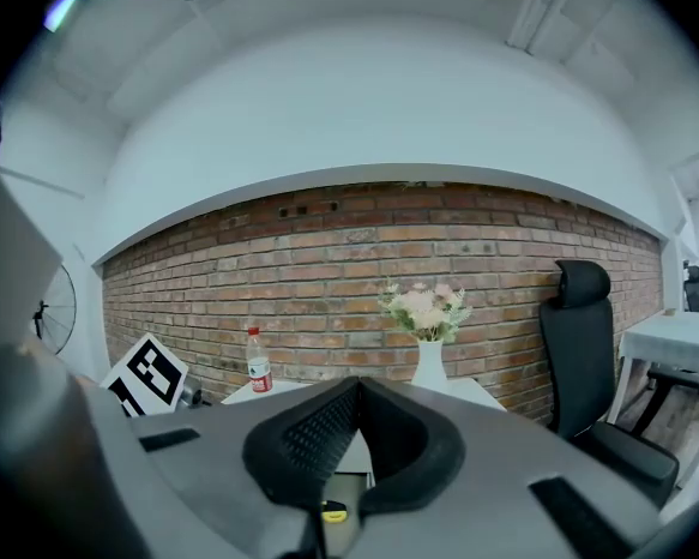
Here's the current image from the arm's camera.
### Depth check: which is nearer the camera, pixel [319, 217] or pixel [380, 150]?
Pixel [380, 150]

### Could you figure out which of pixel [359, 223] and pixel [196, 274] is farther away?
Pixel [196, 274]

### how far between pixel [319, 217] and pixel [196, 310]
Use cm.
About 67.5 centimetres

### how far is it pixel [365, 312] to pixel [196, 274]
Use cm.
About 75.5 centimetres

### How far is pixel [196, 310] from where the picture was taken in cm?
About 67.4 centimetres

